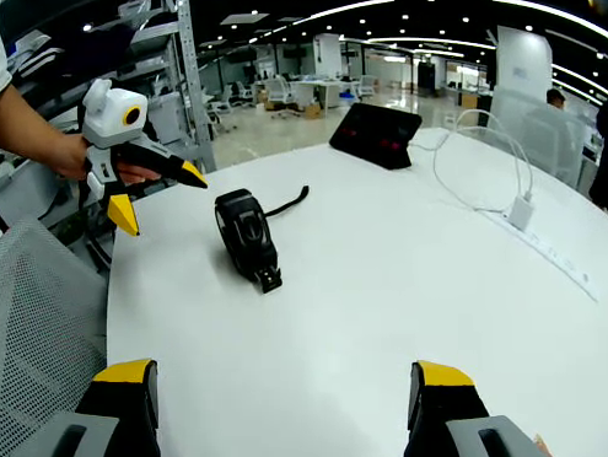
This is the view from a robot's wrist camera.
Prompt: Find the depth of point (315, 124). [cm] Answer in JSON.
Response: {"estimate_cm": 353.8}

Prompt: Point (178, 139) and point (247, 20): distance? [cm] Answer in JSON.
Response: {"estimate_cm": 499.9}

Prompt: How far back from the lens is point (107, 374)? [cm] Answer in JSON.
Response: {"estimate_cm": 7.1}

